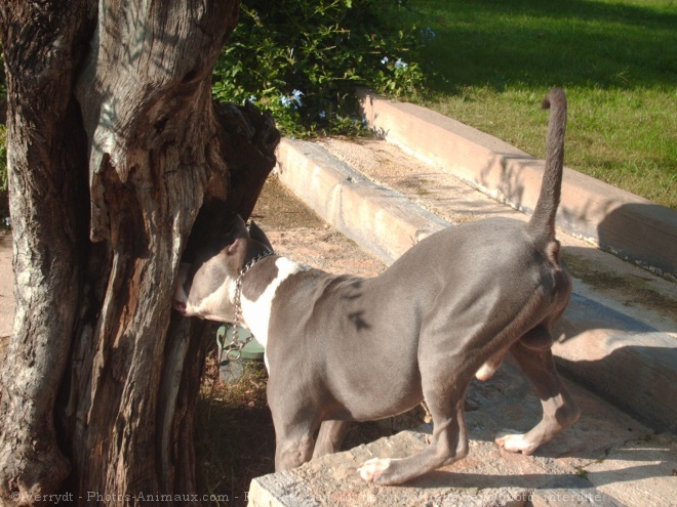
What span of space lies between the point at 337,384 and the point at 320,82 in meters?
5.08

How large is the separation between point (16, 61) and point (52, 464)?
72.3 inches

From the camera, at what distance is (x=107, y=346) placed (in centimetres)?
369

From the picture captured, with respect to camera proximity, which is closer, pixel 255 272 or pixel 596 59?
pixel 255 272

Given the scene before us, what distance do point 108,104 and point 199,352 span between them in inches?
57.3

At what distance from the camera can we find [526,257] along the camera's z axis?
3.19 meters

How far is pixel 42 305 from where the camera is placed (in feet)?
12.0

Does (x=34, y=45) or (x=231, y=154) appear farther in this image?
(x=231, y=154)

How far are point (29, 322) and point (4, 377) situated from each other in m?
0.34

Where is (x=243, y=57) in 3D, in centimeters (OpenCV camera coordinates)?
(-96, -198, 834)

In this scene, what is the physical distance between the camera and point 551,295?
3.21 metres

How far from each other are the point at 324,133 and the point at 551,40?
4.16 metres

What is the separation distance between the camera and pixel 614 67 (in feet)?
30.4

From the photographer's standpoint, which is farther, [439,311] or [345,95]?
[345,95]

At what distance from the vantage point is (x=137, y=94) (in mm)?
3137

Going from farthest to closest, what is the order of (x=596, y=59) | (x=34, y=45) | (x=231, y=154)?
(x=596, y=59) → (x=231, y=154) → (x=34, y=45)

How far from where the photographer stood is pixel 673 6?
46.8ft

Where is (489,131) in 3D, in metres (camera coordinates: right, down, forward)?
(1.35, -1.09, 7.39)

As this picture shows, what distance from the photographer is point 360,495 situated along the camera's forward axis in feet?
11.1

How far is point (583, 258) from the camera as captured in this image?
5582 mm

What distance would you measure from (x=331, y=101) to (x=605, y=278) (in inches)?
155

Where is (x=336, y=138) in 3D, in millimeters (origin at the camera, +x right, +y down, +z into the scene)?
(-15, -1122, 8070)

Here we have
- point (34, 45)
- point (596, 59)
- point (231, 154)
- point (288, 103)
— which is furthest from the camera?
point (596, 59)
